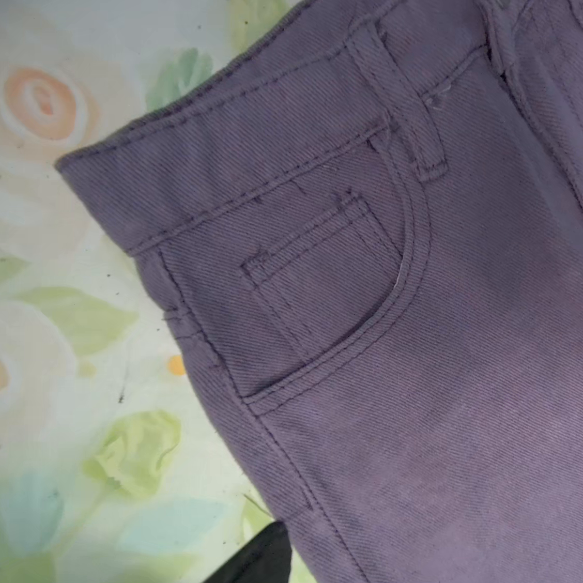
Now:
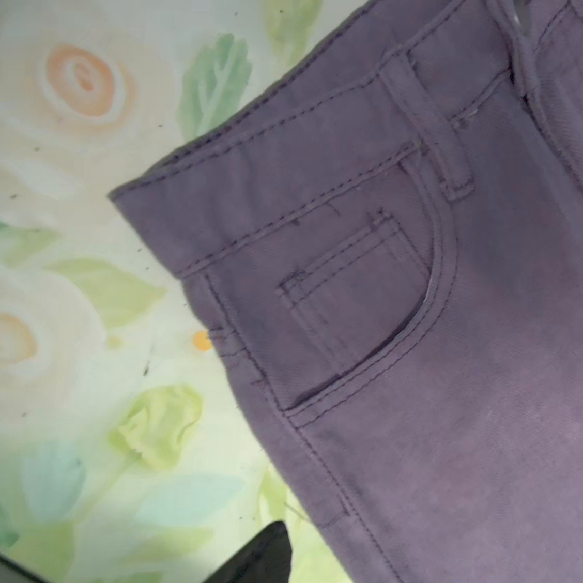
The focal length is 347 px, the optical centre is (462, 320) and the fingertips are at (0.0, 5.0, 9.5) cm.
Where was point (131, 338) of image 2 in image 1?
[104, 365]
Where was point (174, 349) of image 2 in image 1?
[149, 374]
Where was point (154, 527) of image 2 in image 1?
[136, 555]
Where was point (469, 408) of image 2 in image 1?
[441, 400]
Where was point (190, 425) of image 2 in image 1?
[169, 451]
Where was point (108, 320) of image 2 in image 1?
[79, 348]
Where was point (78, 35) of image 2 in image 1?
[35, 57]
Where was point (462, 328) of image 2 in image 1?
[434, 316]
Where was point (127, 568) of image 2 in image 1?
out of view
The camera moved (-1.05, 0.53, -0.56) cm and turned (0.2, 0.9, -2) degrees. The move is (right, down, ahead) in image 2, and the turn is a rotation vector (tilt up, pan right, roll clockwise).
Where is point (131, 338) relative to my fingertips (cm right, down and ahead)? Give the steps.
Same point in image 1: (104, 365)
Lens distortion: small
Corrected for the turn = (104, 365) rotated by (-0.2, -0.9, 2) degrees = (91, 354)
Parallax in x = 91 - 131 = -40 px
Pixels from centre = 91 - 462 = -371 px
Depth = (focal length * move right - pixels from centre * move ahead) / parallax = (347 * (-1.05) - (-371) * (-0.56)) / (-40) = (-364.35 - 207.76) / (-40) = -572.11 / (-40) = 14.3 cm
Right of the camera = (x - centre x) * depth / focal length = (131 - 462) * 14.3 / 347 = -13.6 cm
Down from the camera = (y - centre y) * depth / focal length = (338 - 320) * 14.3 / 347 = 0.7 cm
Offset = (right, down, depth) - fingertips = (-13.6, 0.7, 14.3) - (0.0, 5.0, 9.5) = (-13.6, -4.3, 4.8) cm
Between the fingers? no
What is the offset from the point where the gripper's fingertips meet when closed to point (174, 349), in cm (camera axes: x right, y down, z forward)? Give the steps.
Same point in image 1: (149, 374)
Lens distortion: small
Corrected for the turn = (149, 374) rotated by (-0.2, -0.9, 2) degrees = (137, 365)
Parallax in x = 137 - 174 = -37 px
Pixels from centre = 137 - 462 = -325 px
Depth = (focal length * move right - pixels from centre * move ahead) / parallax = (347 * (-1.05) - (-325) * (-0.56)) / (-37) = (-364.35 - 182) / (-37) = -546.35 / (-37) = 14.8 cm
Right of the camera = (x - centre x) * depth / focal length = (174 - 462) * 14.8 / 347 = -12.3 cm
Down from the camera = (y - centre y) * depth / focal length = (349 - 320) * 14.8 / 347 = 1.2 cm
Offset = (right, down, depth) - fingertips = (-12.3, 1.2, 14.8) - (0.0, 5.0, 9.5) = (-12.3, -3.8, 5.3) cm
Between the fingers? no
